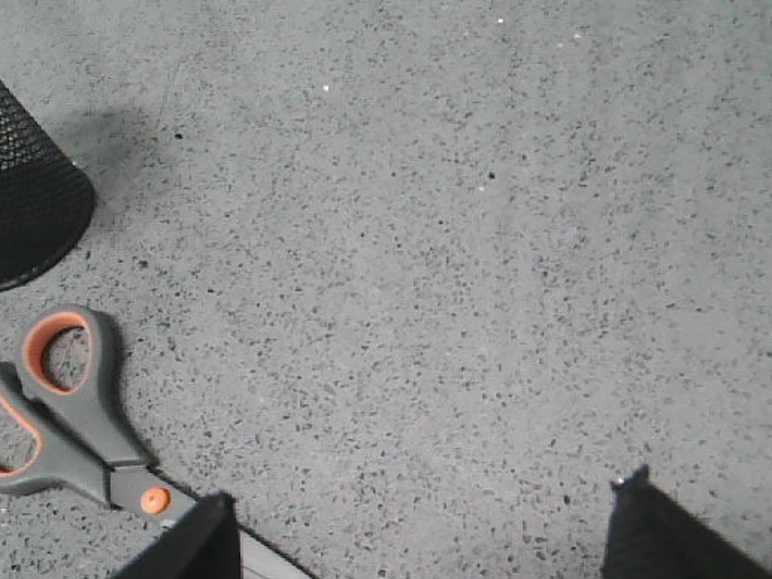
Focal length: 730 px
1. Which way should I jog the tool to line it up with the scissors, left or right?
left
2. remaining TCP advance to the scissors (inches)?
6.2
